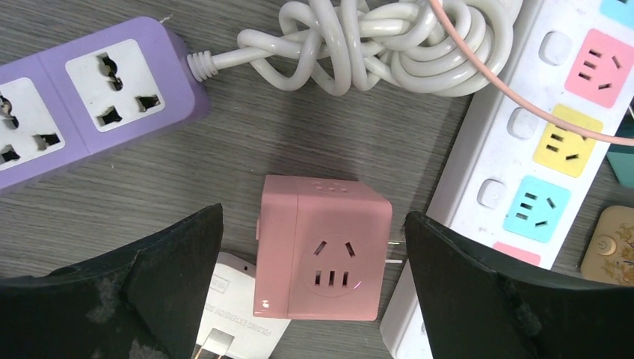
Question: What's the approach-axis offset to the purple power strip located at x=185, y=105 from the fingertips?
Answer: around 4.2 cm

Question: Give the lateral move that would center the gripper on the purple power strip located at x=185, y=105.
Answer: left by 6.0 cm

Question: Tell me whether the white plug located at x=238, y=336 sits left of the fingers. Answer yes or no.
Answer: yes

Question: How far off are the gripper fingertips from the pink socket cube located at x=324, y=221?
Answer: around 0.9 cm

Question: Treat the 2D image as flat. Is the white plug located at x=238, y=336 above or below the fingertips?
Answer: below

